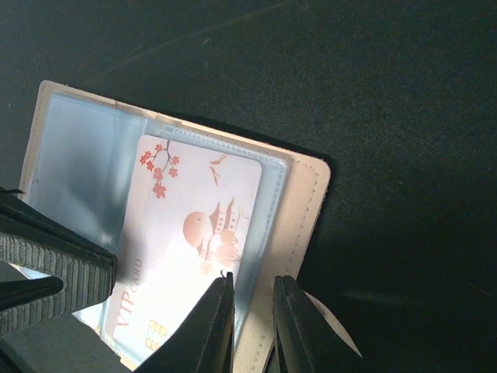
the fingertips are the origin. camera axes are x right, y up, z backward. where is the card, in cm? (-2.2, 3.0, -1.6)
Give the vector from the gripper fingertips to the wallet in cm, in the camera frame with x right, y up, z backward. (1.2, 3.6, 0.0)
